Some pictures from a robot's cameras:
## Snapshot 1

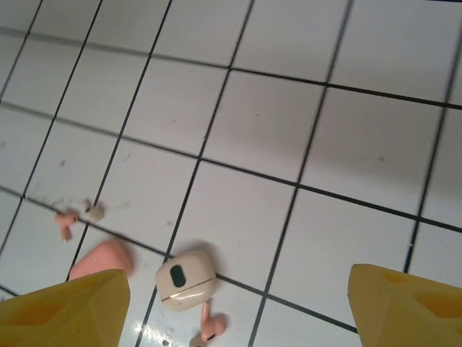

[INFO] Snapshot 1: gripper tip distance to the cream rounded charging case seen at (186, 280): 7 in
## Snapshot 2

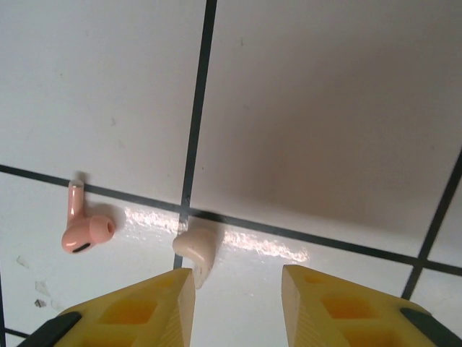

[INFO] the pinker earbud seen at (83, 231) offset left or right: 3 in to the left
